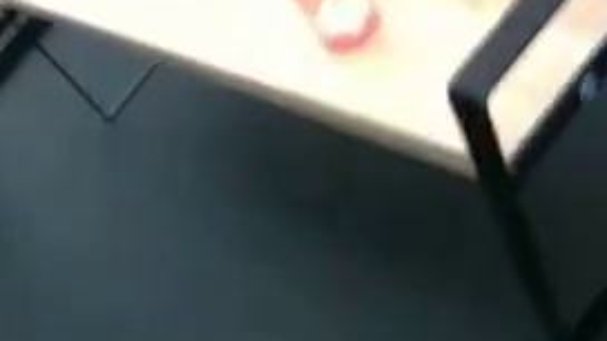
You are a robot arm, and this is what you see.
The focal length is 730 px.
Q1. Which of pixel (70, 252) and pixel (266, 275) is the camera farther from?
A1. pixel (70, 252)

Q2. Which lies at a shorter distance from the camera: pixel (224, 5) or pixel (85, 94)?
A2. pixel (224, 5)

Q3. what is distance of pixel (161, 134) to the camera
Use cm.
A3. 53.6

Q4. depth from camera for pixel (235, 232)
Use cm.
A4. 44.8

